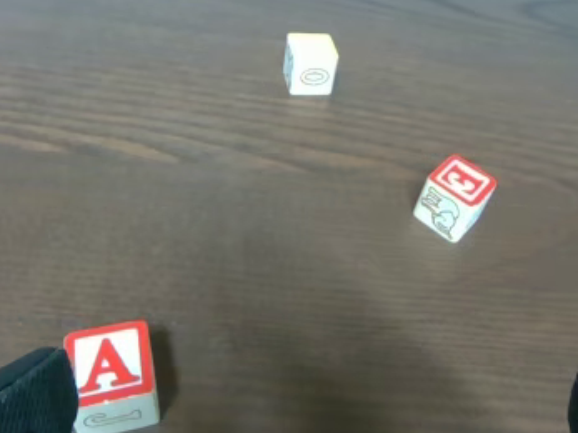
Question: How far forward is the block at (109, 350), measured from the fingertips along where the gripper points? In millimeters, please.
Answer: 81 mm

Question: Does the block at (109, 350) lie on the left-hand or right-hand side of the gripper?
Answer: left

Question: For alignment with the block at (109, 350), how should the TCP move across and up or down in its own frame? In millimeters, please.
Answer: left: 77 mm and down: 70 mm

